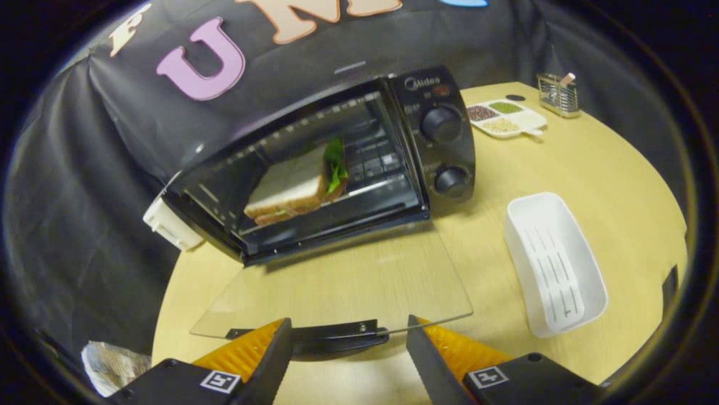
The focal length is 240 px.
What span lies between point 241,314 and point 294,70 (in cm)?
67.0

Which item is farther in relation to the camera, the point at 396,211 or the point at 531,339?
the point at 396,211

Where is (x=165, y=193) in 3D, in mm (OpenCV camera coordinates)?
(-234, -23, 214)

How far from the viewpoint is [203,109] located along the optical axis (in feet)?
1.895

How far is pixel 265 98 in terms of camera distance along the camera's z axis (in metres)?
0.598

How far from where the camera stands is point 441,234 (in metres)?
0.279

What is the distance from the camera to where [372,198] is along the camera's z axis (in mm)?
297

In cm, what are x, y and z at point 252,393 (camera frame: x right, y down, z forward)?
(-4.0, 8.0, 5.1)

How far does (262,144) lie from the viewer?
201mm

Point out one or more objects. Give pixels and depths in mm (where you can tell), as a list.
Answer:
- small wire holder (557,94)
- crumpled cloth (111,363)
- black toaster oven (434,141): 202 mm
- white ribbed tray (556,264)
- dark door handle (333,335)

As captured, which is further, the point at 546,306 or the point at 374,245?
the point at 374,245

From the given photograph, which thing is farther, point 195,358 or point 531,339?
point 195,358

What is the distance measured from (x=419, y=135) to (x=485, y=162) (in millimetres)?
203

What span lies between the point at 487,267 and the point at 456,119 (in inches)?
7.00

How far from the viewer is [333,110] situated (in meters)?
0.182

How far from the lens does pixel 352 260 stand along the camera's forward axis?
0.298 metres

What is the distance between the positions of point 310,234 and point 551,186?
0.359 m

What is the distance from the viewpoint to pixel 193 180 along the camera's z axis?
21.7 cm
